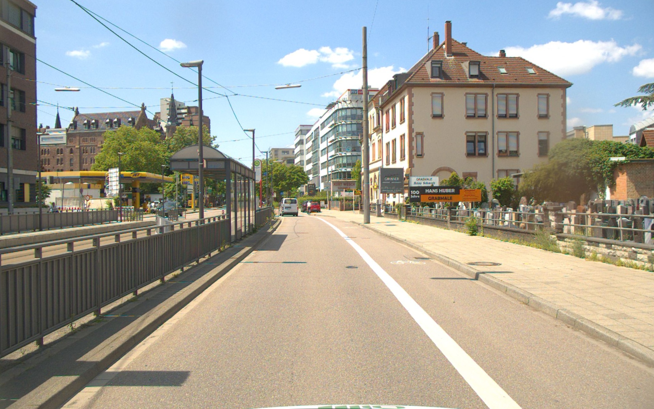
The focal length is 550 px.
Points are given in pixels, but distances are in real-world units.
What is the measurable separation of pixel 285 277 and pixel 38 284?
241 inches

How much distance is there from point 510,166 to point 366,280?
43.0 meters

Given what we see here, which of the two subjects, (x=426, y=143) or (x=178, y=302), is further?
(x=426, y=143)

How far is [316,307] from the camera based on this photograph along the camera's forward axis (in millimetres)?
7939

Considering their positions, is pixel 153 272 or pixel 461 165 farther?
pixel 461 165

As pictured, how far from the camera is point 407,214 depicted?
35877 mm

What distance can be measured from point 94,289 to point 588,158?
33.6 metres

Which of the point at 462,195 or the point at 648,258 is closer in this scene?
the point at 648,258

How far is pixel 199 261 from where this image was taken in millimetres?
12262

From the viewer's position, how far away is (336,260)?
46.8 ft

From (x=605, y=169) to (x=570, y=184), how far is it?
9.89ft

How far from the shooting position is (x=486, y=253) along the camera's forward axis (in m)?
14.5

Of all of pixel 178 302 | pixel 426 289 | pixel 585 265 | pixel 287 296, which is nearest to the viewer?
pixel 178 302

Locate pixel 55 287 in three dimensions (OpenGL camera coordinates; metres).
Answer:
(-2.75, -0.80, -5.61)

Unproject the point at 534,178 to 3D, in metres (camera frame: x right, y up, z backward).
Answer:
(14.02, 1.66, -37.13)

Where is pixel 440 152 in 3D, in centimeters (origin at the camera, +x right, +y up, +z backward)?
(1030, 446, -4966)

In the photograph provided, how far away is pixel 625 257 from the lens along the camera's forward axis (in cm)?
1140

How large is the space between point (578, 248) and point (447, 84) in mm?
38245

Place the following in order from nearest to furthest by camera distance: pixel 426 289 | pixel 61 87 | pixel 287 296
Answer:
pixel 287 296, pixel 426 289, pixel 61 87

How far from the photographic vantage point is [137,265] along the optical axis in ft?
26.7

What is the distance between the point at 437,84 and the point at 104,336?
46.6 m

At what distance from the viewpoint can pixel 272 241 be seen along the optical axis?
2047 centimetres

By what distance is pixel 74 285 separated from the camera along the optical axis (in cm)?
599
